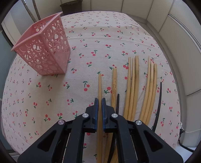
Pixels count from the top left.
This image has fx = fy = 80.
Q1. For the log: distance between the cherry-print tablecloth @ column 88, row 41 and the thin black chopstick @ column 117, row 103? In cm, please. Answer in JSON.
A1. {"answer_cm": 16.2}

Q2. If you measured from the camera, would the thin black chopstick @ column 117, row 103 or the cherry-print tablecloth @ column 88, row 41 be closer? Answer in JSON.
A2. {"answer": "thin black chopstick"}

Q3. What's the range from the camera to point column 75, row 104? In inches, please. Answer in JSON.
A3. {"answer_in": 4.8}

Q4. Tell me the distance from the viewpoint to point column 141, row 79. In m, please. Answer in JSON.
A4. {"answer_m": 0.143}

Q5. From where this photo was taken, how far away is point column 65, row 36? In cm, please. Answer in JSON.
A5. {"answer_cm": 12.0}

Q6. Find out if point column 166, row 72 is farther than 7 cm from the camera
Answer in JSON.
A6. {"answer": true}

